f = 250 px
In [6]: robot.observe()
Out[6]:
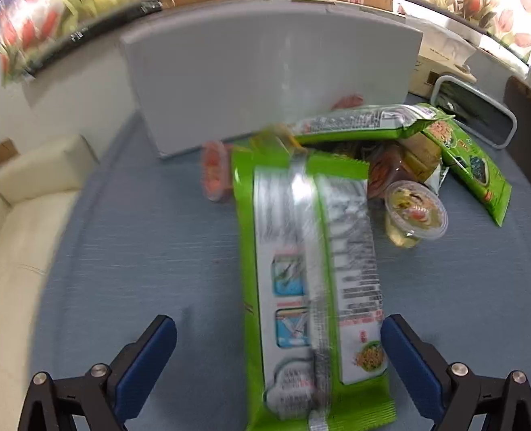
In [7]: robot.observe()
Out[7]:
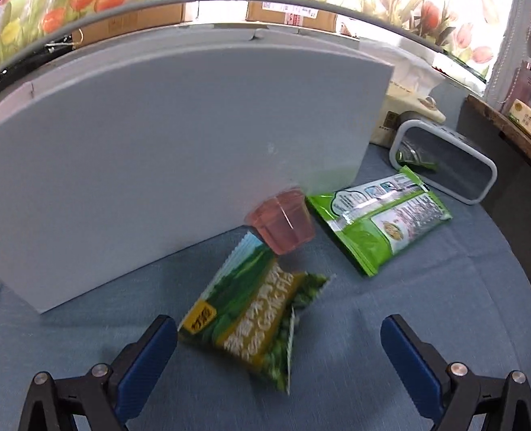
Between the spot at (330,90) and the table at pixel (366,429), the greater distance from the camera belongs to the spot at (330,90).
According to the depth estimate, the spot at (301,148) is 6.0 inches from the camera.
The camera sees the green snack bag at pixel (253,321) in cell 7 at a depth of 4.2 inches.
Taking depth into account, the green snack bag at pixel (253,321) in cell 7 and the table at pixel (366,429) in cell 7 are 3.4 inches apart.
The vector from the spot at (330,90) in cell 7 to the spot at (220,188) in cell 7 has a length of 3.4 inches.
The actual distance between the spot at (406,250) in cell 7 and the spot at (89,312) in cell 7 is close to 9.1 inches.
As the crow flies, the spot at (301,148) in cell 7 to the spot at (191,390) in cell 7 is 6.0 inches.
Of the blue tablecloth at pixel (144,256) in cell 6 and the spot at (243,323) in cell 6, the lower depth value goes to the spot at (243,323) in cell 6.
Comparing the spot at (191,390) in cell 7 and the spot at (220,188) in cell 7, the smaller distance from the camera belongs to the spot at (191,390) in cell 7.
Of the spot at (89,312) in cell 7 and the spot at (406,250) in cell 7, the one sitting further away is the spot at (406,250) in cell 7.
